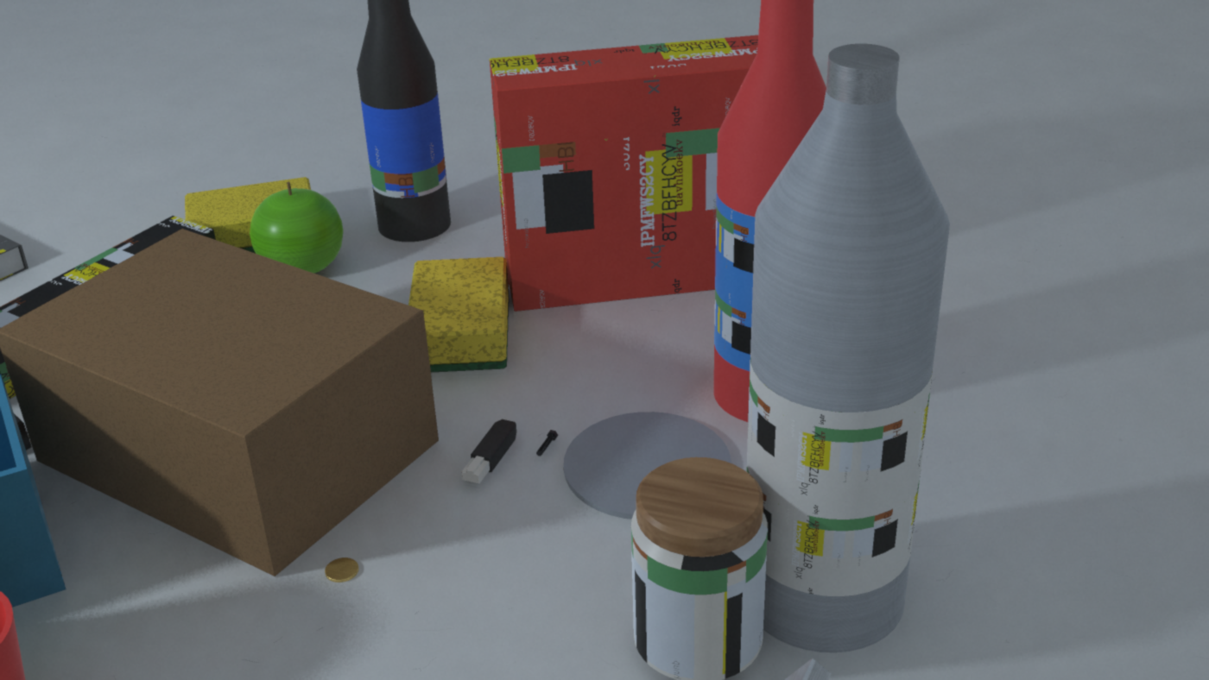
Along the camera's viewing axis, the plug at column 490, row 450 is 0.85 metres out.
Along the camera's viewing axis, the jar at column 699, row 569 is 0.66 metres out.
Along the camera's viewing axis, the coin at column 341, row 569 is 0.78 metres out.
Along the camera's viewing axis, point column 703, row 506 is 0.67 metres out.
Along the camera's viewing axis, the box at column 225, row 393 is 0.76 metres out.
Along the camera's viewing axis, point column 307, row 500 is 0.79 metres out.
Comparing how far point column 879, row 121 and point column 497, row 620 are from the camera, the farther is point column 497, row 620.
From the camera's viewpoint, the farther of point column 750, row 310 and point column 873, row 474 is point column 750, row 310.
